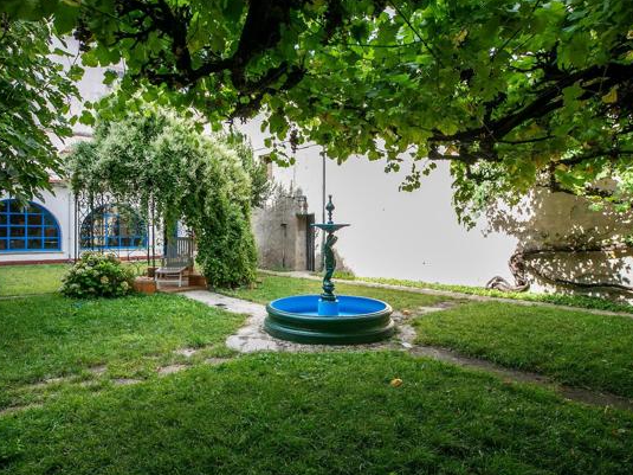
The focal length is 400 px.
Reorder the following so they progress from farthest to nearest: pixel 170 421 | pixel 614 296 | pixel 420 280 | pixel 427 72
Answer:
pixel 420 280
pixel 614 296
pixel 170 421
pixel 427 72

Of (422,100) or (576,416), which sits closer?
(422,100)

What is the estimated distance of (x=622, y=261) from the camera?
328 inches

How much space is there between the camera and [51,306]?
6.73 metres

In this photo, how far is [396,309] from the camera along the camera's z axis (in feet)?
24.5

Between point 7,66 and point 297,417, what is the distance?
368 cm

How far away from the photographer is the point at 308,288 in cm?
983

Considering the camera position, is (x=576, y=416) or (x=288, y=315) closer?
(x=576, y=416)

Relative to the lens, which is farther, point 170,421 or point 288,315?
point 288,315

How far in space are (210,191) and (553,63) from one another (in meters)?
7.05

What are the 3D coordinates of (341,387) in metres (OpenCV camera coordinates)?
(0.21, 1.36, 3.68)

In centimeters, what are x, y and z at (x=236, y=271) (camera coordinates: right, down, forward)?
(-195, 82, 952)

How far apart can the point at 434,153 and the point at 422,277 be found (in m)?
7.33

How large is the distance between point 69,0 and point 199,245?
27.2 feet

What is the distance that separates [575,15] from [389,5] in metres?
0.97

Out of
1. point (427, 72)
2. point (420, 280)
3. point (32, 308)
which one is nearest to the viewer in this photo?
point (427, 72)

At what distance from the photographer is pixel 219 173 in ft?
29.4

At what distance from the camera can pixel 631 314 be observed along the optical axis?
7.35 metres

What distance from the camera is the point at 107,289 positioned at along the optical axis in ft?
26.0

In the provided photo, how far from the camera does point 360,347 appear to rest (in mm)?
5170

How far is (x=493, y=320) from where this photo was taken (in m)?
6.48

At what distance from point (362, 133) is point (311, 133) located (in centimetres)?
60

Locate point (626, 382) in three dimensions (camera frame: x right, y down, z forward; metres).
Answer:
(2.90, 1.36, 4.10)
